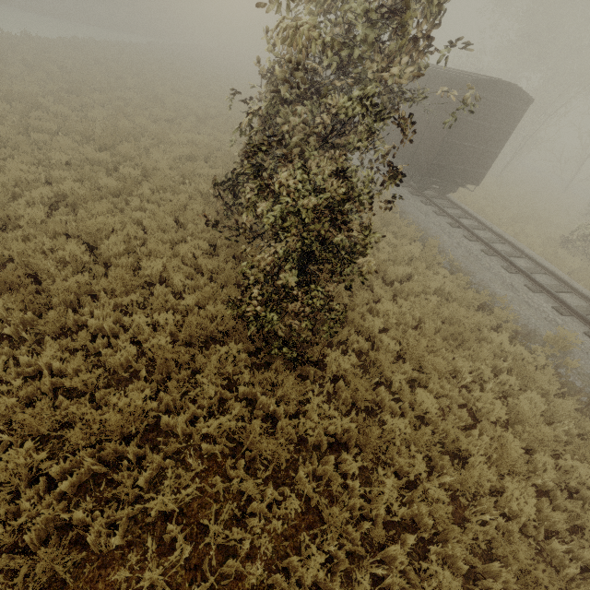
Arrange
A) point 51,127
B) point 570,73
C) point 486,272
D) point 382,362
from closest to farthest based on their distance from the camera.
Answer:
point 382,362, point 486,272, point 51,127, point 570,73

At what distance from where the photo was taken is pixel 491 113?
12086mm

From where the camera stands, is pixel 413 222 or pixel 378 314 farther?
pixel 413 222

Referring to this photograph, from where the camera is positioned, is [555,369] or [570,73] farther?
[570,73]

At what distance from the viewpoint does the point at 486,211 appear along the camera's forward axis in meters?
16.1

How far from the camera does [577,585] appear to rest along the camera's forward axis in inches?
164

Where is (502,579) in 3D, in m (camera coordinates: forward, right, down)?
(3.87, 2.73, 3.73)

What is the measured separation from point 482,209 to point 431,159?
5647 millimetres

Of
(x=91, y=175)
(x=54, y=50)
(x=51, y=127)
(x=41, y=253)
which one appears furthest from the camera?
(x=54, y=50)

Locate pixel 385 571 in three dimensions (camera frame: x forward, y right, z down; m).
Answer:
(3.67, 1.13, 3.44)

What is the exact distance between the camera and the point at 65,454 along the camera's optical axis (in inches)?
146

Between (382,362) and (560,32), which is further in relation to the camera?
(560,32)

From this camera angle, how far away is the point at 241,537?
384 centimetres

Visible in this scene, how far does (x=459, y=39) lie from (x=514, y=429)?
275 inches

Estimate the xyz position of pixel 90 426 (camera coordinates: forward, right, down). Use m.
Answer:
(4.22, -2.92, 1.88)

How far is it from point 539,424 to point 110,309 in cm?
902

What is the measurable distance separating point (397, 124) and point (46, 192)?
913cm

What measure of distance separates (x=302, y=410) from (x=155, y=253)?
4872 mm

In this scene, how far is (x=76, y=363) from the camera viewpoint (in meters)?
4.76
